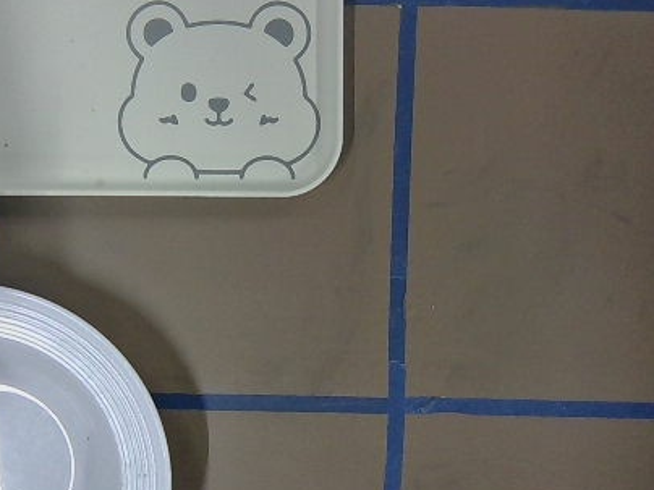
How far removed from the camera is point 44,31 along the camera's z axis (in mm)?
429

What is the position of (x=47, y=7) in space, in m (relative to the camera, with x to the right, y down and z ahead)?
(-0.159, -0.135, 0.429)

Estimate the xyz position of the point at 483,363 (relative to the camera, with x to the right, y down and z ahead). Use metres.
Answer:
(0.092, 0.070, 0.447)

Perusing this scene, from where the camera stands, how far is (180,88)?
433 millimetres

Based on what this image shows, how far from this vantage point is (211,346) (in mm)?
441

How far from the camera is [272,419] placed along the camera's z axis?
0.444 metres

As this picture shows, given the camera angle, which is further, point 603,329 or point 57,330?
point 603,329

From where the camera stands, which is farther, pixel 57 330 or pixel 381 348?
pixel 381 348

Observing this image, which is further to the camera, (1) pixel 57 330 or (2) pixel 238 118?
(2) pixel 238 118

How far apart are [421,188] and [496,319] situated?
89 millimetres

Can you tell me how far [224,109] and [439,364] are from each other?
0.641 feet

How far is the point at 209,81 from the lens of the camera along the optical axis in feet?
1.423

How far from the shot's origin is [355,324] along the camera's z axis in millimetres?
444

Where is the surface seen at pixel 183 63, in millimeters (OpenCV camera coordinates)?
(-82, -103, 433)

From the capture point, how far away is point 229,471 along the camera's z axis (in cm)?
44.5

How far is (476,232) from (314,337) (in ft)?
0.371

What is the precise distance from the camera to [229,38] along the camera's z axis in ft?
1.422

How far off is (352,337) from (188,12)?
0.687 ft

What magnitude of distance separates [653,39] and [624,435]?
23.2 centimetres

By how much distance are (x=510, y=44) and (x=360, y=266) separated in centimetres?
15.3

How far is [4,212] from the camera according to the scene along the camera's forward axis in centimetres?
43.4
